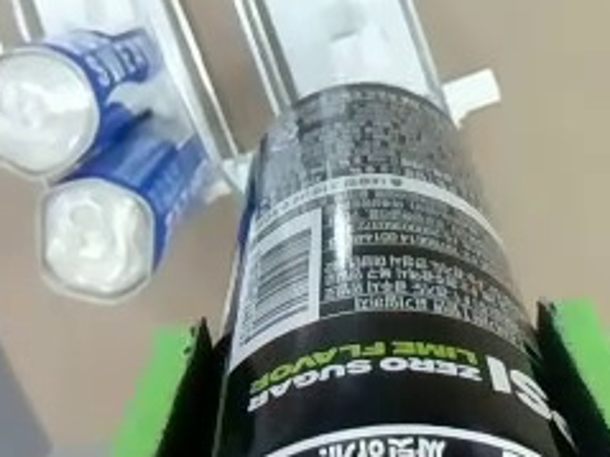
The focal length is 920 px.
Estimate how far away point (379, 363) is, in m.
0.111
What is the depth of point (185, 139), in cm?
45.4
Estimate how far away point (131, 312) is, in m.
0.492
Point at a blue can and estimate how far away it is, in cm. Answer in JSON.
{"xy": [111, 218], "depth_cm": 34.2}
